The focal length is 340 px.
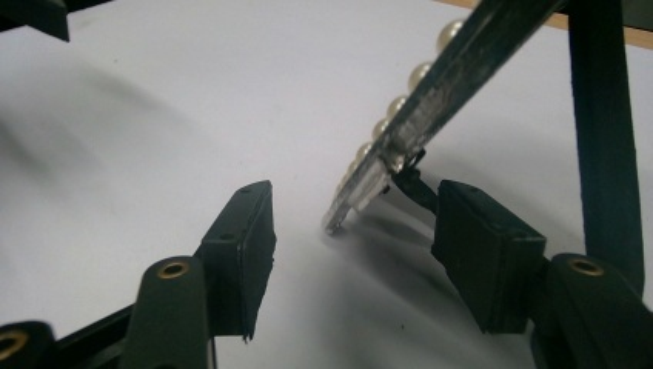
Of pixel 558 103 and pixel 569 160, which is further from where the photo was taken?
pixel 558 103

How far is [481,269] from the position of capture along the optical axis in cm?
7.6

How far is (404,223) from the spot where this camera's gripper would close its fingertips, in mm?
64

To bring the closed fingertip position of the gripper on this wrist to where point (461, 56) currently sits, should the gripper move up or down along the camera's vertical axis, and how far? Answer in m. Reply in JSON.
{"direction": "up", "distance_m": 0.025}

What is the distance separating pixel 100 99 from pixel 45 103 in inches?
1.57

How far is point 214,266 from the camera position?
0.229ft

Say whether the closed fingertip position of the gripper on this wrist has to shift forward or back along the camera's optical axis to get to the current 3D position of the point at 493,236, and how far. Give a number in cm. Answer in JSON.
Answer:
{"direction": "back", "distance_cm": 4.0}

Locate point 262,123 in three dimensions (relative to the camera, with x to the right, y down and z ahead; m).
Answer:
(-0.042, -0.041, 0.225)

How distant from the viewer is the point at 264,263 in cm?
8.7

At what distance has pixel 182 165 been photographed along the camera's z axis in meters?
0.200

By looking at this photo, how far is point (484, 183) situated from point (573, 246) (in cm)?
5.0

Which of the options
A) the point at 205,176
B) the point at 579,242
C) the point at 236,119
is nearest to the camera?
the point at 579,242

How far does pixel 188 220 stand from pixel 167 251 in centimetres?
1.9

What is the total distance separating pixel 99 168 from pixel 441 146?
20.7cm

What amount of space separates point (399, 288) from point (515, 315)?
76 millimetres

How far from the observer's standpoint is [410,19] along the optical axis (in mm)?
334

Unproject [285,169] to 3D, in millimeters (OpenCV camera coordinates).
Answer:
(-23, -8, 195)

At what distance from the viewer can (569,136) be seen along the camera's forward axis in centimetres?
20.8

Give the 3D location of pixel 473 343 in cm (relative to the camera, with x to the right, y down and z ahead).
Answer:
(5.7, 6.1, 12.8)

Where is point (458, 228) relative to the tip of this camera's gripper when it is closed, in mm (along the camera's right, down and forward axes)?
(25, 5, -26)

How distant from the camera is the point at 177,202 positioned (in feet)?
0.592

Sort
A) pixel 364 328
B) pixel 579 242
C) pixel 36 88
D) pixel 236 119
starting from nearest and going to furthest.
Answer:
pixel 364 328 < pixel 579 242 < pixel 236 119 < pixel 36 88

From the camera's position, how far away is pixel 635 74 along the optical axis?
0.835 feet

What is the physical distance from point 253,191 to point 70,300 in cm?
11.4

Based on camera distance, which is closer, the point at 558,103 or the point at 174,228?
the point at 174,228

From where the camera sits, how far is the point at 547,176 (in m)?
0.186

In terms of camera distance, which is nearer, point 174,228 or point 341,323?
point 341,323
